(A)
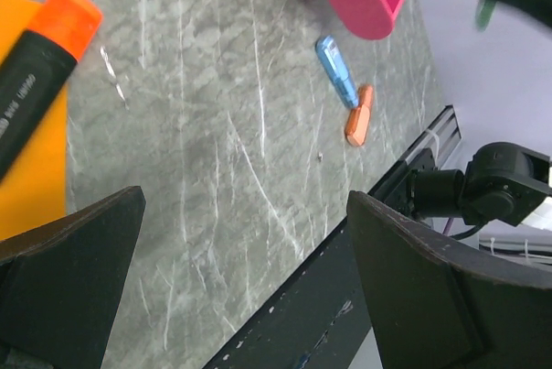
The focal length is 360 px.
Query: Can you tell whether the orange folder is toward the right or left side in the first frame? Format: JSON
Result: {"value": "left"}
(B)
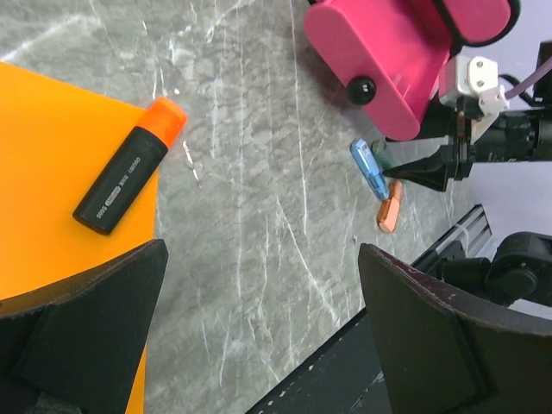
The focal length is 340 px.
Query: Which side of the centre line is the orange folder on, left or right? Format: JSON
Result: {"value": "left"}
